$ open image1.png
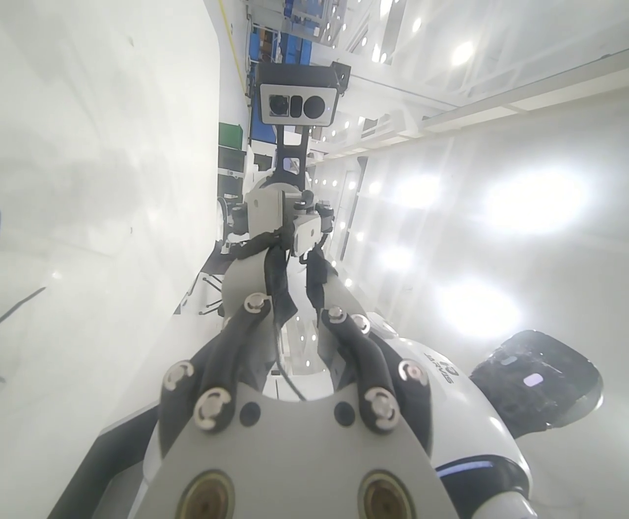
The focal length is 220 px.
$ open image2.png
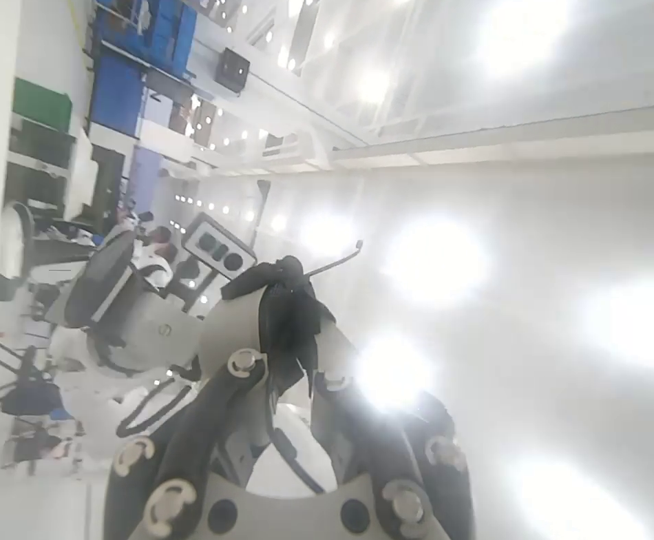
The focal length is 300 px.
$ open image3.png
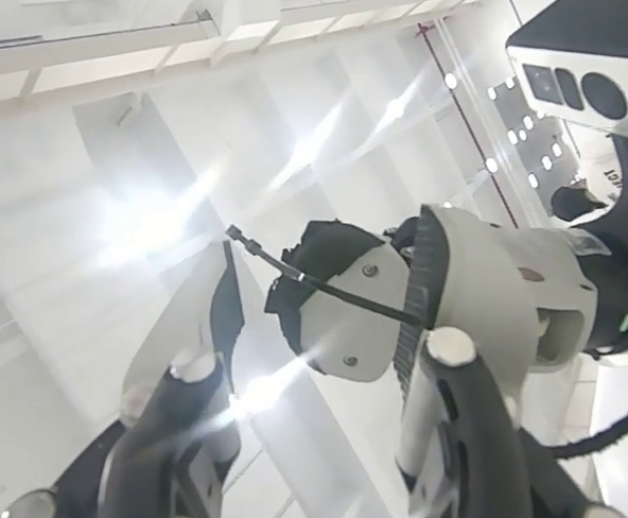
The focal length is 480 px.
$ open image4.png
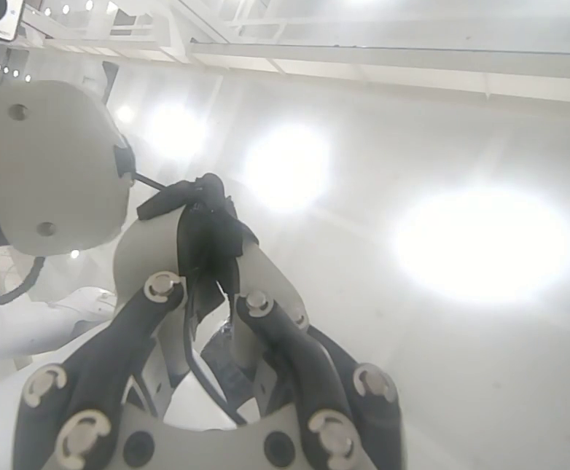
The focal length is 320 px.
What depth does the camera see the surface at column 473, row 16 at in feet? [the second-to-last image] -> 22.6 feet
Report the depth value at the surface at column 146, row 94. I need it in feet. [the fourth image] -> 14.1 feet
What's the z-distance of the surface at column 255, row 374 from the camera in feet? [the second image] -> 0.3 feet
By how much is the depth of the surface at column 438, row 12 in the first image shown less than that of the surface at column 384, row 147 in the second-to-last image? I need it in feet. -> 7.3 feet
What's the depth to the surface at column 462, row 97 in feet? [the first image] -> 13.7 feet
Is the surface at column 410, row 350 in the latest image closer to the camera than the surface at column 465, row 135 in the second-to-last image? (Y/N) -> Y
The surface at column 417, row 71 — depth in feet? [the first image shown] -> 14.3 feet
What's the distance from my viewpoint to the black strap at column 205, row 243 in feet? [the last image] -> 0.4 feet
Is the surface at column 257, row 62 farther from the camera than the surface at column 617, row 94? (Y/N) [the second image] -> Y
